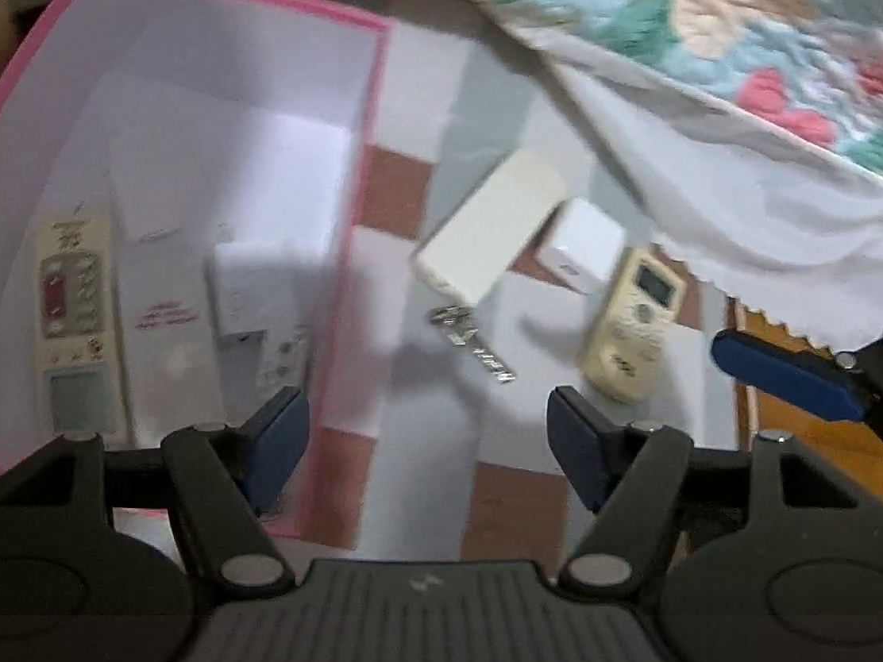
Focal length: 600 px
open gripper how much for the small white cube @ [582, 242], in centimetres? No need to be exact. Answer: 6 centimetres
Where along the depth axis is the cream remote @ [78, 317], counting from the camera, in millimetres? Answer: 295 millimetres
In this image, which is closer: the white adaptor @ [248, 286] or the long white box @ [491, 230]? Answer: The white adaptor
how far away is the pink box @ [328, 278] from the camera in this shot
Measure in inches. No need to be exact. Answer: 14 inches
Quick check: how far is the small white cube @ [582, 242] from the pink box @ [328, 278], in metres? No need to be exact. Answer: 0.18 metres
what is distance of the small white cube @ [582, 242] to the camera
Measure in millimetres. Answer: 410 millimetres
